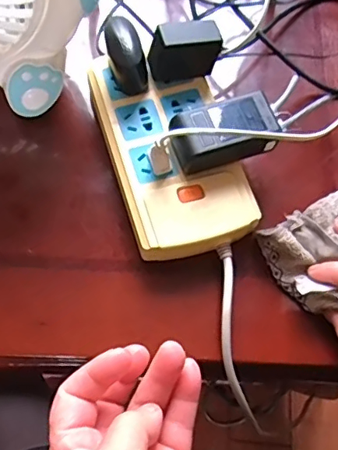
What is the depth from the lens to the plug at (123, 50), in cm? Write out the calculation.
Edge pixels: (113, 15), (137, 95)
Actual span across the line of sight ≈ 7.2 cm
Span in pixels = √((137 - 113)² + (95 - 15)²) = 84 px
Focal length ≈ 530 px
Depth = focal length · actual span / span in pixels = 530 · 7.2 / 84 = 45.4 cm
